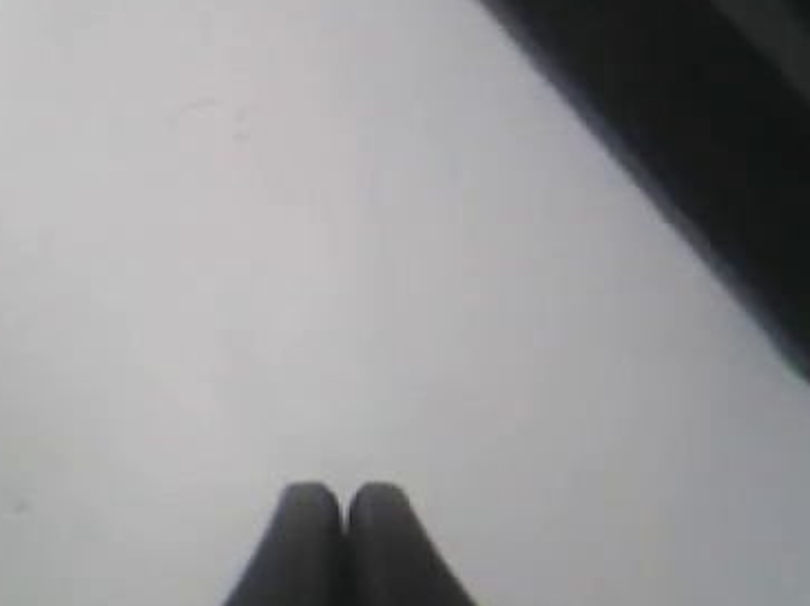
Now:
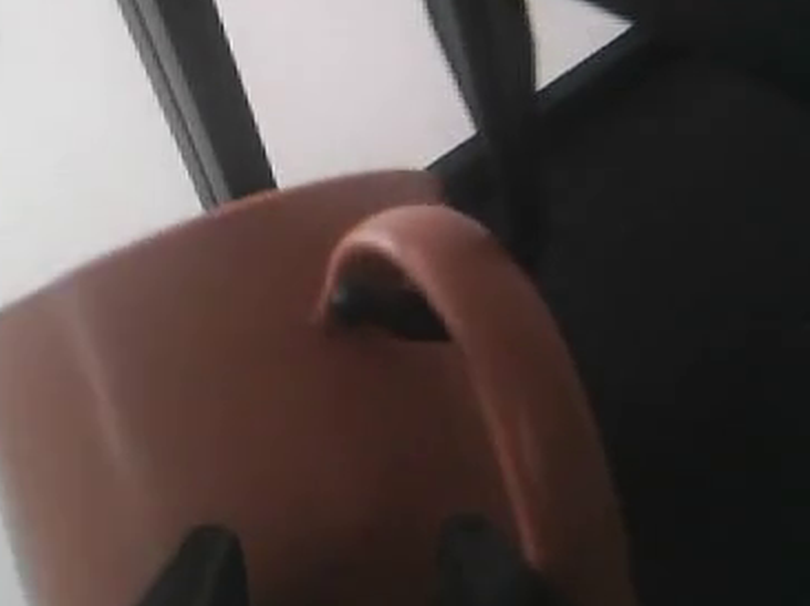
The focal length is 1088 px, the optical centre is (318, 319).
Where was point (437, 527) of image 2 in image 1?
moved
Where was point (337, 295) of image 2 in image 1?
out of view
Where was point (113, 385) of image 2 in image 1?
out of view
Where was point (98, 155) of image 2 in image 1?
out of view
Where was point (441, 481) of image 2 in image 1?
out of view
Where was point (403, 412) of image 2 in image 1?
out of view
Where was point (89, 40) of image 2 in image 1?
out of view
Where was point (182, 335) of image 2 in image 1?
out of view
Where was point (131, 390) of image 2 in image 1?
out of view
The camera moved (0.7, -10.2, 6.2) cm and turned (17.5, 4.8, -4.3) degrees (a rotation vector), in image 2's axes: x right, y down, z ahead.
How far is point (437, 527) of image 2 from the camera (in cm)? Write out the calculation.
Match in image 1: it moved, so can't triangulate
Depth ≈ 11.8 cm
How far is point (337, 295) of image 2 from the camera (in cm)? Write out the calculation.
Match in image 1: out of view, so can't triangulate
Depth ≈ 11.7 cm
